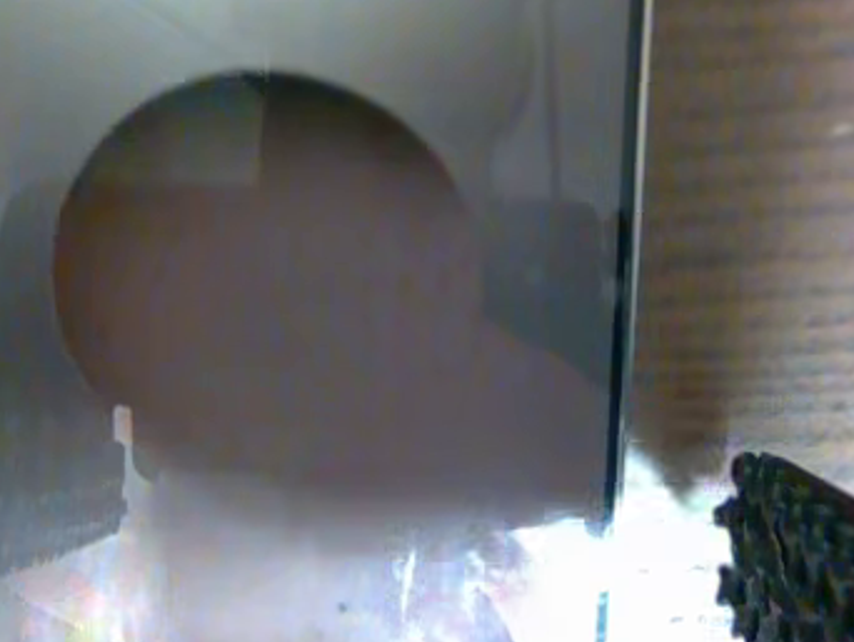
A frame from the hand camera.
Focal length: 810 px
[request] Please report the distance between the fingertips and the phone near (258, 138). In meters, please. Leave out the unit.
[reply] 0.044
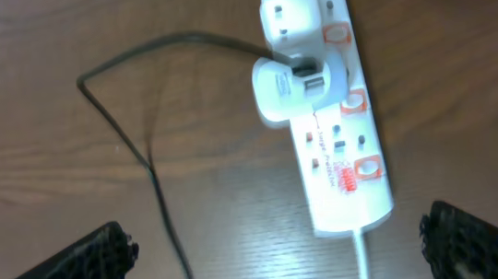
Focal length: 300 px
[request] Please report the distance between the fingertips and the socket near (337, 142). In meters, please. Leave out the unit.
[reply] 0.153
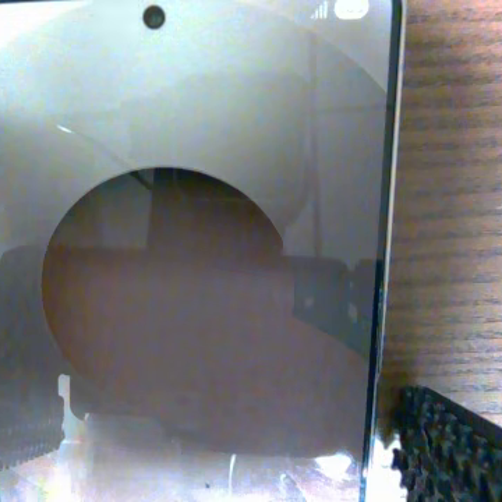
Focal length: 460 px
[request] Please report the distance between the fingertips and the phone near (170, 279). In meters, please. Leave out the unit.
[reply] 0.031
